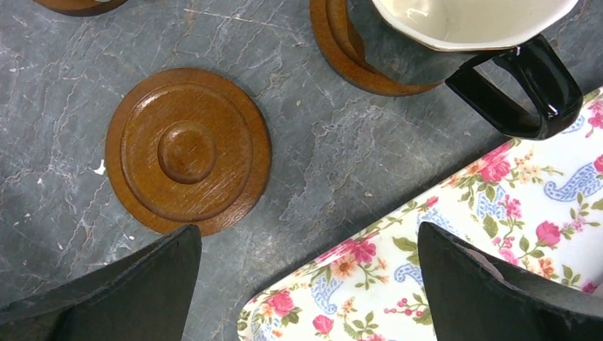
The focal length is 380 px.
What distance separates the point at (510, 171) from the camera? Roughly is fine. Its depth is about 0.23 m.
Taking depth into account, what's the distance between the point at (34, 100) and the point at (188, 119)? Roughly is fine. ~0.11 m
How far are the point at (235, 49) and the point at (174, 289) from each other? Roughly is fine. approx 0.18 m
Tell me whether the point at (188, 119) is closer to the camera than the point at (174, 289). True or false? false
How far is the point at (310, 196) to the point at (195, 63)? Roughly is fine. Looks like 0.12 m.
